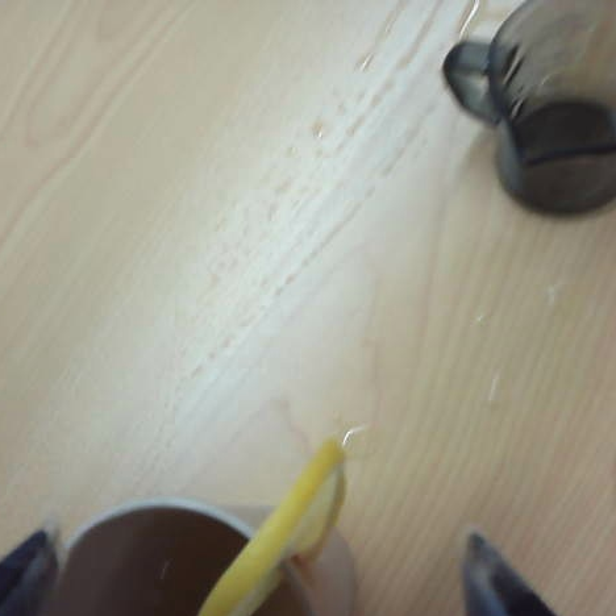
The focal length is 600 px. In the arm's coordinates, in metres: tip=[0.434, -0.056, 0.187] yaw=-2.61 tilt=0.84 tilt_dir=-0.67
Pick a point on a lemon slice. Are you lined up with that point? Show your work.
Lemon slice: pixel (273, 545)
Going straight down, the gripper lands at: (423, 515)
Offset right in the picture ≈ -0.006 m
Offset up in the picture ≈ -0.001 m
Picture right, in the arm's axes = (cos(yaw), sin(yaw)) = (cos(-2.61), sin(-2.61)) = (-0.862, -0.507)
Picture up, in the arm's axes = (-sin(yaw), cos(yaw)) = (0.507, -0.862)
Move = offset right * picture right + offset up * picture up = -0.006 * (-0.862, -0.507) + (-0.001) * (0.507, -0.862) = (0.005, 0.004) m
Target = tip + move = (0.434, -0.056) + (0.005, 0.004) = (0.439, -0.052) m
Length of the move = sqrt(0.005^2 + 0.004^2) = 0.006 m
Lined up (within 0.02 m)? 0.006 < 0.02, so yes
